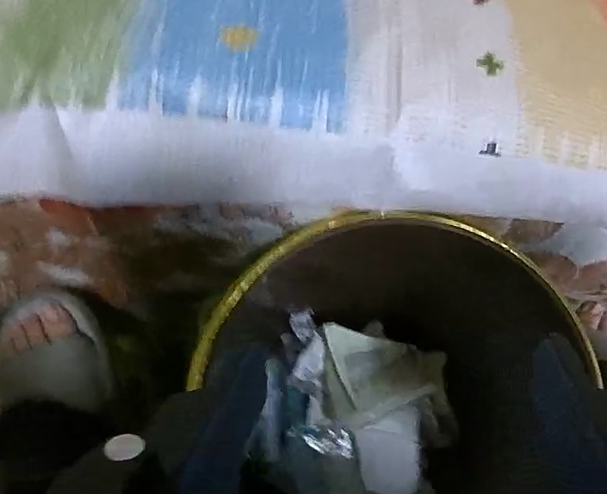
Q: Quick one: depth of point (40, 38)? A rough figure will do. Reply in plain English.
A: That's 25cm.
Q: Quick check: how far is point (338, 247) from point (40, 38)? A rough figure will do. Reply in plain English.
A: That's roughly 22cm.
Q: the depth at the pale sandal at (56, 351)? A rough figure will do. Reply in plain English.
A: It's about 46cm away.
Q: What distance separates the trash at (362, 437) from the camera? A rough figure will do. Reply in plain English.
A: I'd estimate 41cm.
